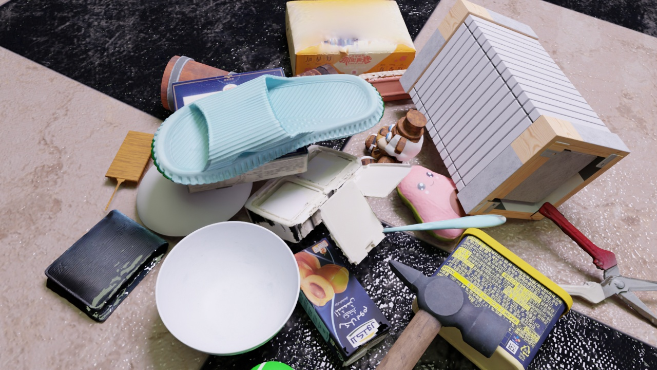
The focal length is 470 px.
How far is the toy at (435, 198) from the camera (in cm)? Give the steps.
Edges: (411, 166), (459, 236)
Real span across the line of sight ≈ 11.0 cm
Span in the image = √((459 - 411)² + (236 - 166)²) = 85 px
Distance = focal length · real span / span in the image = 470 · 11.0 / 85 = 60.8 cm
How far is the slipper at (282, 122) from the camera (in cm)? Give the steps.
Edges: (154, 164), (372, 85)
Real span across the line of sight ≈ 25.8 cm
Span in the image = √((372 - 154)² + (164 - 85)²) = 232 px
Distance = focal length · real span / span in the image = 470 · 25.8 / 232 = 52.3 cm
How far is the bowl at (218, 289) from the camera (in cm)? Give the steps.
Edges: (155, 288), (299, 288)
Real span across the line of sight ≈ 15.5 cm
Span in the image = 299 - 155 = 144 px
Distance = focal length · real span / span in the image = 470 · 15.5 / 144 = 50.6 cm
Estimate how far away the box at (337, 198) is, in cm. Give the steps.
Edges: (252, 194), (383, 239)
Real span across the line of sight ≈ 16.7 cm
Span in the image = √((383 - 252)² + (239 - 194)²) = 139 px
Distance = focal length · real span / span in the image = 470 · 16.7 / 139 = 56.5 cm
